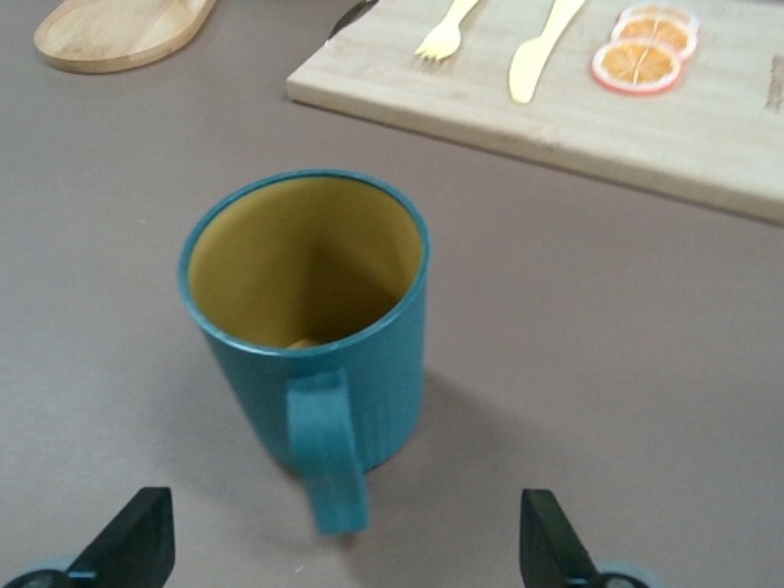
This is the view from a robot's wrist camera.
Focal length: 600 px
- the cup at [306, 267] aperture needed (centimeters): 7.2
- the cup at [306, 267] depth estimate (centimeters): 25.0
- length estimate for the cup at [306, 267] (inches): 4.5
